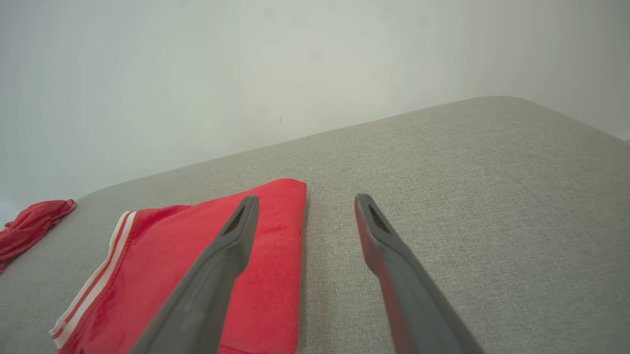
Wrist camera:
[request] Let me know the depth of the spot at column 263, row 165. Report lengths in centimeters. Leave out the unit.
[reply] 39.5
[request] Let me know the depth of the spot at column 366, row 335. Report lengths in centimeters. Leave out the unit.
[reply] 16.9
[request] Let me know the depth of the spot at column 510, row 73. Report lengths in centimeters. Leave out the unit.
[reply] 52.9
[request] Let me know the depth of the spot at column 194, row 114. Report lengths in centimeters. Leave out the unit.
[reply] 62.9
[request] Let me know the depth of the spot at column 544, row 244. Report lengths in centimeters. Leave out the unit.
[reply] 18.1
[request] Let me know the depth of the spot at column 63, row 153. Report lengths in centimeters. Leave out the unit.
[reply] 72.2
